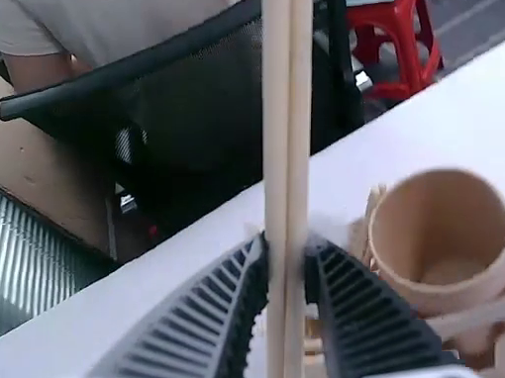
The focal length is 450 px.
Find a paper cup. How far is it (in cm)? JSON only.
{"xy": [443, 233], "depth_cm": 29.2}
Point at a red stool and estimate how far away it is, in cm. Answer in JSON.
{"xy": [392, 17], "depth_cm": 112.7}
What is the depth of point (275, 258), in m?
0.14
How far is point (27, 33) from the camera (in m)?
0.58
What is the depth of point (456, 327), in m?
0.24
